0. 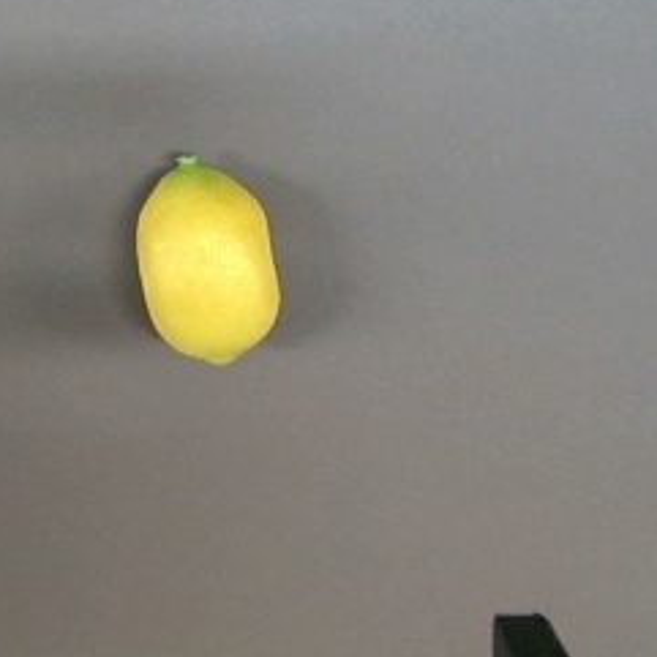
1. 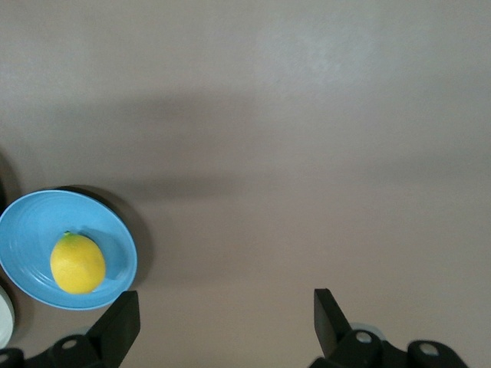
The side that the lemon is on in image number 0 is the left.
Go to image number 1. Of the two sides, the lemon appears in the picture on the left.
